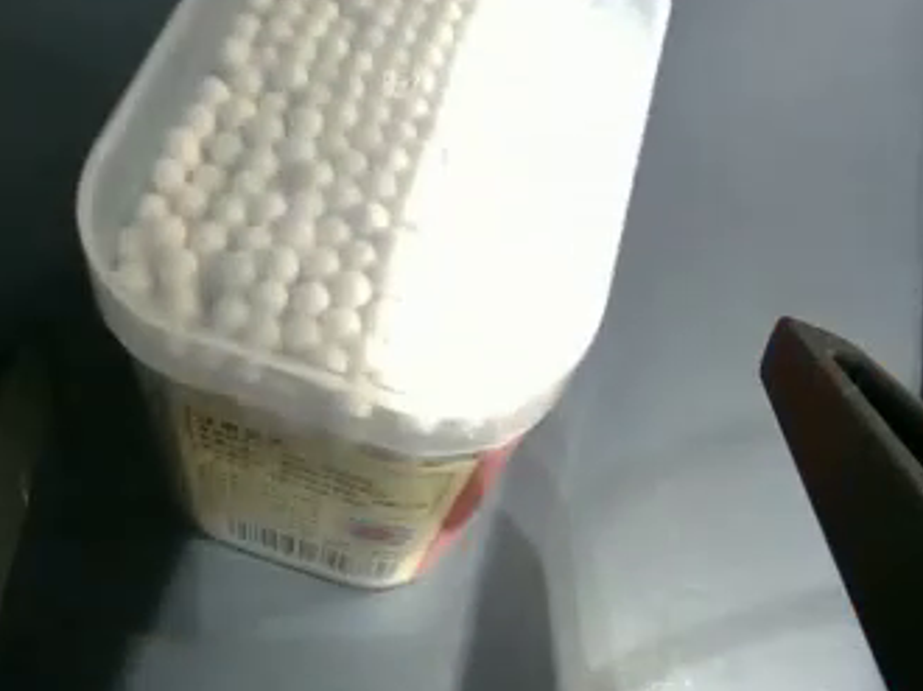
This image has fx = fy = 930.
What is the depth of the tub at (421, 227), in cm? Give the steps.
Actual size ≈ 6.5 cm
Endpoints: (94, 146), (613, 275)
Apparent size = sqrt((613 - 94)^2 + (275 - 146)^2) = 535 px
Distance from the camera = focal length * actual size / apparent size = 930 * 6.5 / 535 = 11.3 cm
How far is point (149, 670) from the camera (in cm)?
16.7
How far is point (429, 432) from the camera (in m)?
0.104
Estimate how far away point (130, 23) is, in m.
0.230
